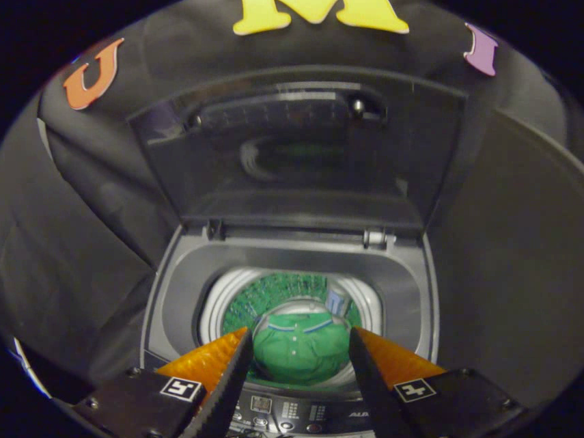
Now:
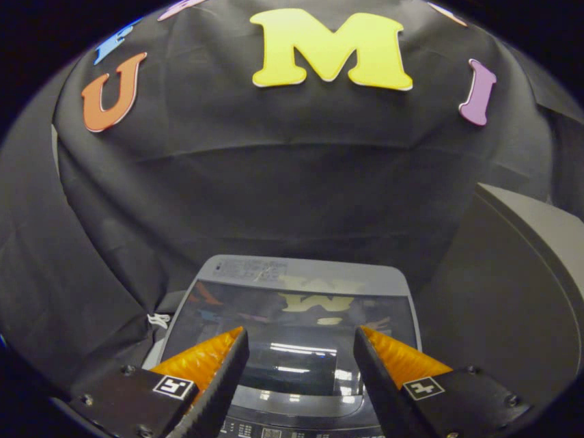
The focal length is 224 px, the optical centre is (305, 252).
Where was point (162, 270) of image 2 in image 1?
[166, 223]
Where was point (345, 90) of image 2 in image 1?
[336, 31]
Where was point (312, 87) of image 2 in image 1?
[299, 30]
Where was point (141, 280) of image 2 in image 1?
[145, 238]
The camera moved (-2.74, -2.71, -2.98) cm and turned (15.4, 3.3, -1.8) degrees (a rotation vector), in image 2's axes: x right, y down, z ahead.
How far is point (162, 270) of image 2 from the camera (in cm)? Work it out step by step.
Match in image 1: (166, 223)
Lens distortion: too large to triangulate
Estimated depth ≈ 82.9 cm
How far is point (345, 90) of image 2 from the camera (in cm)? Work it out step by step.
Match in image 1: (336, 31)
Lens distortion: too large to triangulate
Estimated depth ≈ 36.4 cm
